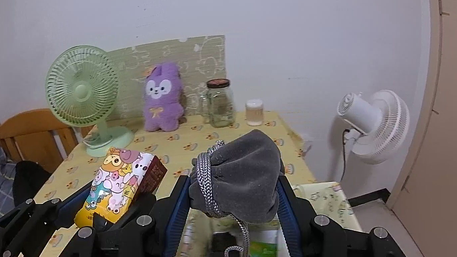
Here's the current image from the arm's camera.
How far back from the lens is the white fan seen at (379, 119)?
59.4 cm.
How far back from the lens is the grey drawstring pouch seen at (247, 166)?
10.8 cm.
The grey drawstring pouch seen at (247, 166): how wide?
3.6 cm.
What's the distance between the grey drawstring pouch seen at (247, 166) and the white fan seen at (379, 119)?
70.9 cm.
